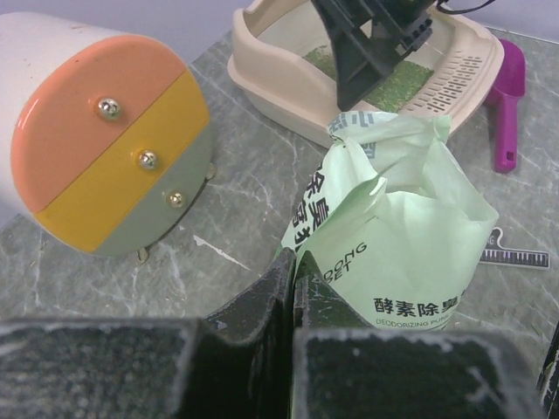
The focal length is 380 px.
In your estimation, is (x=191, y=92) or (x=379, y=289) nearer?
(x=379, y=289)

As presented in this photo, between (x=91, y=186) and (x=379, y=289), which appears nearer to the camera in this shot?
(x=379, y=289)

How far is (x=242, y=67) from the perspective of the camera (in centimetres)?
54.0

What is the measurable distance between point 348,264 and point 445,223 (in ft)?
0.17

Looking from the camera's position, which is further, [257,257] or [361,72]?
[257,257]

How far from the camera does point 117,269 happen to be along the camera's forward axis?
0.52 metres

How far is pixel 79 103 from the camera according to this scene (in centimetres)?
35.3

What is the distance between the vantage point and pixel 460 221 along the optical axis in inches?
6.77

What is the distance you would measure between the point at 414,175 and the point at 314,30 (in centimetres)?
52.3

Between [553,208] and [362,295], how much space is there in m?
0.39

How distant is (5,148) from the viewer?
333 mm

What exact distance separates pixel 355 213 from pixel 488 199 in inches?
14.88

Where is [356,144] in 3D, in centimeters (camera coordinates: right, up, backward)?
(4.7, 3.9, -22.5)

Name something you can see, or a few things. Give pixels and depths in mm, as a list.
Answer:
- green printed bag [398,236]: 184 mm

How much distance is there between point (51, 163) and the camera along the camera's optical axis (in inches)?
13.82

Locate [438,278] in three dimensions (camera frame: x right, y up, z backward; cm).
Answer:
(8.3, -3.6, -19.1)

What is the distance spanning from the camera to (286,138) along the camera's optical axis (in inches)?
23.24

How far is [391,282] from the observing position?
0.644ft
